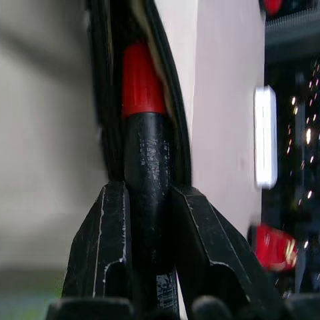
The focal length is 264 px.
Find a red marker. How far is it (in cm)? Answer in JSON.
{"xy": [141, 86], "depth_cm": 9.4}
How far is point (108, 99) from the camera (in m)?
0.100
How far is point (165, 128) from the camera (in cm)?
9.4
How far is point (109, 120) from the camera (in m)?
0.100
